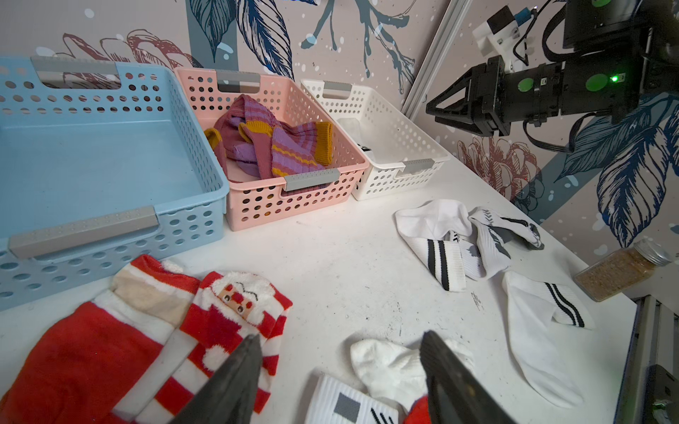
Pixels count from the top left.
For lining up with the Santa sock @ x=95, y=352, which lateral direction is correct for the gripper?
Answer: left
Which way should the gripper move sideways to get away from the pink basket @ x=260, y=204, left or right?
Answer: right
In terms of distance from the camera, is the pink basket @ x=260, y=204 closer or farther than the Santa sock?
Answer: farther
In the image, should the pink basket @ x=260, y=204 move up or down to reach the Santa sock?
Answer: down
